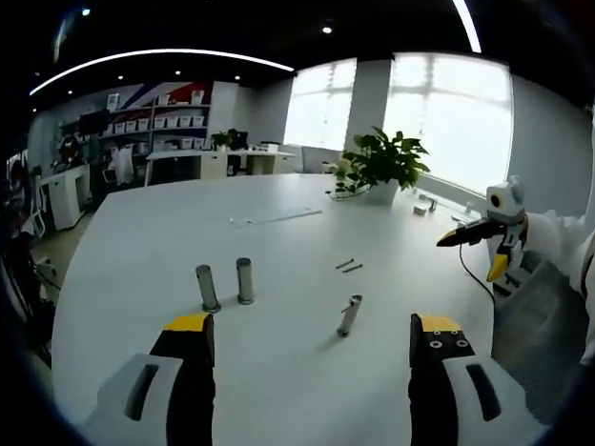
**Question:** Straight-line distance, the pins at [350, 315] to point [155, 146]?
**Answer:** 535.0 cm

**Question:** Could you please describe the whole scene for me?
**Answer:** A gripper with two yellow-tipped fingers is held over a large white table in an office-like room, with a few metal cylinders and two small screw-like pieces on the tabletop. A leafy green plant stands near bright windows, and another gripper-like device with yellow tips is at the right. Shelves holding white bins and more desks are in the background.

**Question:** How far away does the pins at [350, 315] sit from the point where this was shot?
**Answer:** 20.7 cm

**Question:** Could you estimate how far point [246, 197] is from the camera?
**Answer:** 71.0 cm

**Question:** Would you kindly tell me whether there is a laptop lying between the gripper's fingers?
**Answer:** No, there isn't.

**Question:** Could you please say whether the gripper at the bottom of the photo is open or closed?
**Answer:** It is open.

**Question:** Tell me the distance from the viewpoint to point [242, 337].
**Answer:** 20.4 cm

